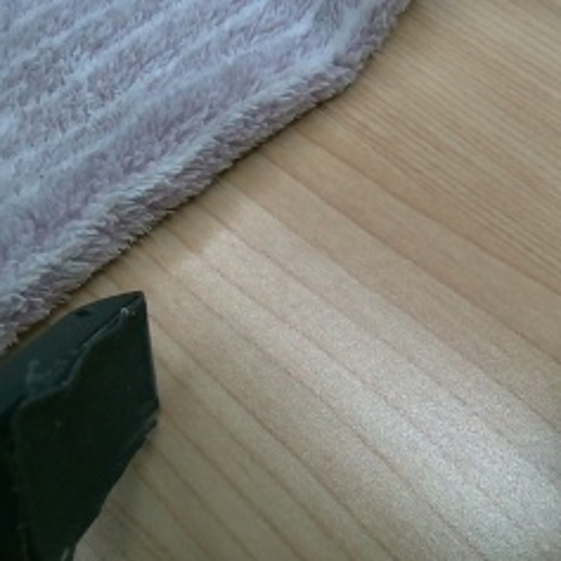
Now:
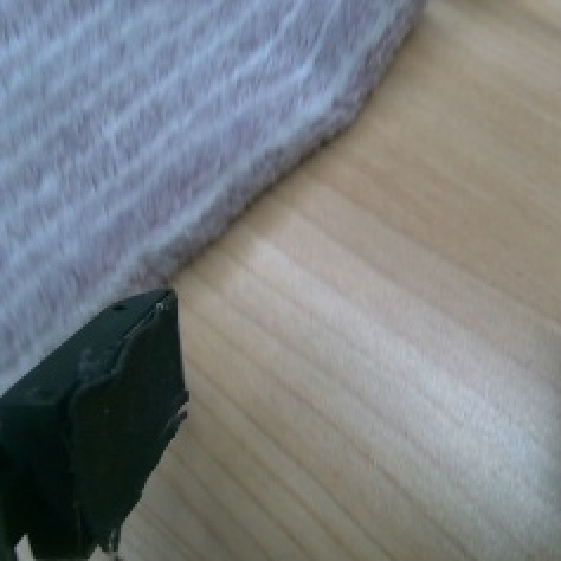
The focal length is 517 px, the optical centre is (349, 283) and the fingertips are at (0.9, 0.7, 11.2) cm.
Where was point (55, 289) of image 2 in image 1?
[7, 234]
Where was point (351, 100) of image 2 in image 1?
[353, 59]
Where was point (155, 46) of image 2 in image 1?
out of view
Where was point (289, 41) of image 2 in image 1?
out of view
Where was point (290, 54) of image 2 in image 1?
[287, 8]
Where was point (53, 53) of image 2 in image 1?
out of view
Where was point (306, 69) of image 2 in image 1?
[305, 24]
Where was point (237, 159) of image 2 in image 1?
[228, 108]
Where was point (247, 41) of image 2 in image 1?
out of view
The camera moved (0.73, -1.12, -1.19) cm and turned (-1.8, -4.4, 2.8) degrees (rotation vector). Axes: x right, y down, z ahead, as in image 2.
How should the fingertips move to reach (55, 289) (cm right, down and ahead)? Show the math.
Same point in image 1: (7, 234)
Lens distortion: small
Corrected for the turn = (7, 234) rotated by (1.8, 4.4, -2.8) degrees = (58, 235)
Parallax in y = 235 − 289 = -54 px
Pixels from centre = 235 − 283 = -48 px
Depth = (focal length × move down − pixels from centre × move ahead) ÷ parallax = (517 × (-1.12) − (-48) × (-1.19)) ÷ (-54) = (-579.04 − 57.12) ÷ (-54) = -636.16 ÷ (-54) = 11.8 cm
Right of the camera = (x − centre x) × depth ÷ focal length = (55 − 349) × 11.8 ÷ 517 = -6.7 cm
Down from the camera = (y − centre y) × depth ÷ focal length = (289 − 283) × 11.8 ÷ 517 = 0.1 cm
From the fingertips = (right, down, depth) − fingertips = (-6.7, 0.1, 11.8) − (0.9, 0.7, 11.2) = (-7.6, -0.6, 0.6) cm
Is that point where the fingertips would close? no
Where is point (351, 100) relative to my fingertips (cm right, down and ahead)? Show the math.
Same point in image 1: (353, 59)
Lens distortion: small
Corrected for the turn = (353, 59) rotated by (1.8, 4.4, -2.8) degrees = (382, 38)
Parallax in y = 38 − 100 = -62 px
Pixels from centre = 38 − 283 = -245 px
Depth = (focal length × move down − pixels from centre × move ahead) ÷ parallax = (517 × (-1.12) − (-245) × (-1.19)) ÷ (-62) = (-579.04 − 291.55) ÷ (-62) = -870.59 ÷ (-62) = 14.0 cm
Right of the camera = (x − centre x) × depth ÷ focal length = (351 − 349) × 14.0 ÷ 517 = 0.1 cm
Down from the camera = (y − centre y) × depth ÷ focal length = (100 − 283) × 14.0 ÷ 517 = -5.0 cm
From the fingertips = (right, down, depth) − fingertips = (0.1, -5.0, 14.0) − (0.9, 0.7, 11.2) = (-0.8, -5.7, 2.8) cm
Is that point where the fingertips would close? no
